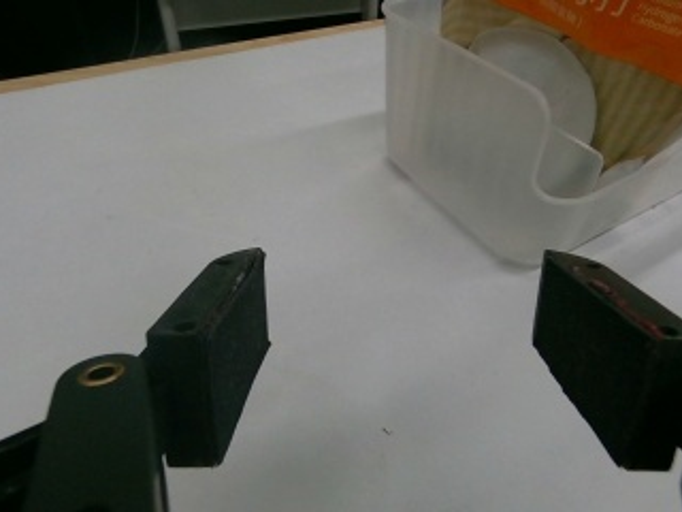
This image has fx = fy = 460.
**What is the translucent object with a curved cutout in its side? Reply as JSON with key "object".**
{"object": "plastic bin"}

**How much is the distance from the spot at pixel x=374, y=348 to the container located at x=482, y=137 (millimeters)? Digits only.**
109

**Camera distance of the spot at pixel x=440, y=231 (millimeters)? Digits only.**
256

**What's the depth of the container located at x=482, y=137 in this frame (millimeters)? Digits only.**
212

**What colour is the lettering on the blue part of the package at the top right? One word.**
Orange, not blue

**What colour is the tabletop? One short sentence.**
The tabletop is white.

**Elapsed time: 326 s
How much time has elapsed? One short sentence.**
The elapsed time is 326 s.

